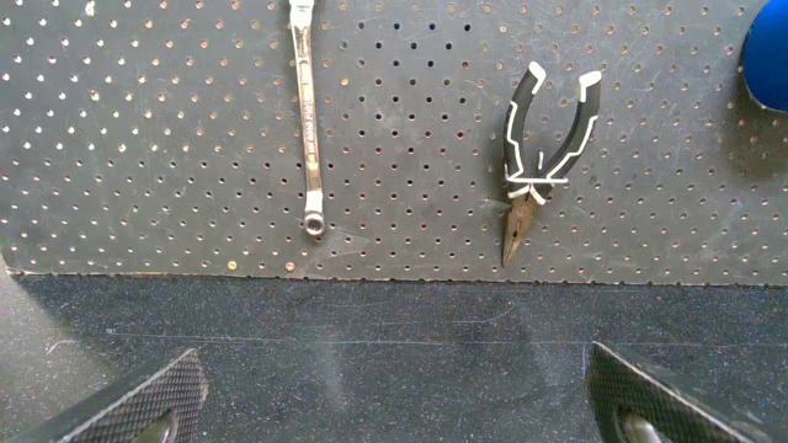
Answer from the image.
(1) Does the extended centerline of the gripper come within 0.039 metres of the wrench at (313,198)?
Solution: No
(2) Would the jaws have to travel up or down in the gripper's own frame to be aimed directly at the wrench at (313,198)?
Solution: Down
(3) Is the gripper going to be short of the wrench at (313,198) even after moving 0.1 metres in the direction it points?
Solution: Yes
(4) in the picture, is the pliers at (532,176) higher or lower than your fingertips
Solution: Higher
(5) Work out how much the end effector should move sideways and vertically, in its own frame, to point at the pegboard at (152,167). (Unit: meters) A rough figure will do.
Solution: 0.21 metres left and 0.03 metres down
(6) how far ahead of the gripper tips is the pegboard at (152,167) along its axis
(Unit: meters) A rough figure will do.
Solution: 0.23 metres
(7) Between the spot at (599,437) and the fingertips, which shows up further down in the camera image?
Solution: The spot at (599,437)
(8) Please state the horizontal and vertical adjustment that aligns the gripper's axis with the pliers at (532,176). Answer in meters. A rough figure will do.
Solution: 0.10 metres right and 0.04 metres down
